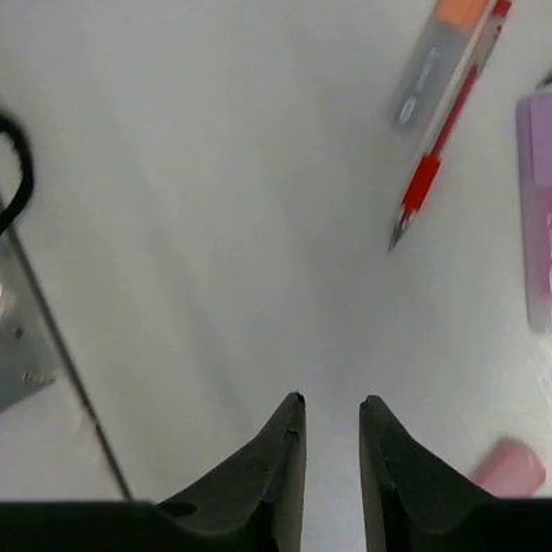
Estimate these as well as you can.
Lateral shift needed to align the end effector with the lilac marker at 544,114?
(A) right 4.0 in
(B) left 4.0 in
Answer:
A
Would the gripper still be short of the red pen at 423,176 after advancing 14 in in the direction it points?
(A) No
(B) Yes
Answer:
A
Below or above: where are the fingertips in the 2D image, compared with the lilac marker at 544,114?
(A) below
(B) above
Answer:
A
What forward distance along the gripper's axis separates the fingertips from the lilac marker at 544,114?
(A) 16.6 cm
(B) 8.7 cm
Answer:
A
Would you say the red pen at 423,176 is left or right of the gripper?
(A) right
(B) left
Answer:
A
